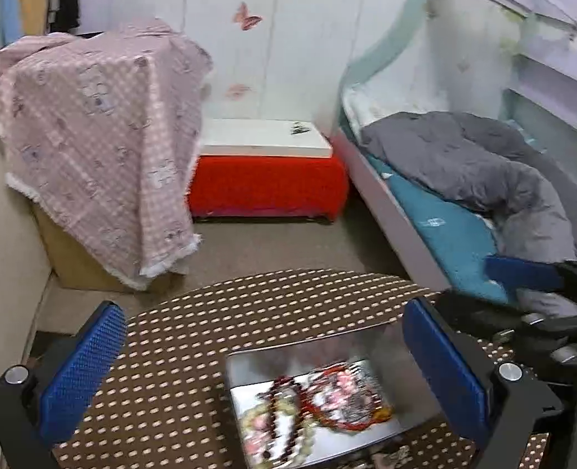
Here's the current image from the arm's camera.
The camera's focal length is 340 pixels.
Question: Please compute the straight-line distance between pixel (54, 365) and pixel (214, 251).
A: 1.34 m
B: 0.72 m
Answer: A: 1.34 m

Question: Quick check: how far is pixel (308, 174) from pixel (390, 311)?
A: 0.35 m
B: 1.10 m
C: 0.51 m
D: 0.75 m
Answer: B: 1.10 m

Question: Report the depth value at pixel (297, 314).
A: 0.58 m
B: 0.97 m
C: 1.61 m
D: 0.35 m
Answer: D: 0.35 m

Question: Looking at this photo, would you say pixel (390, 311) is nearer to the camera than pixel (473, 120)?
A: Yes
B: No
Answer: A: Yes

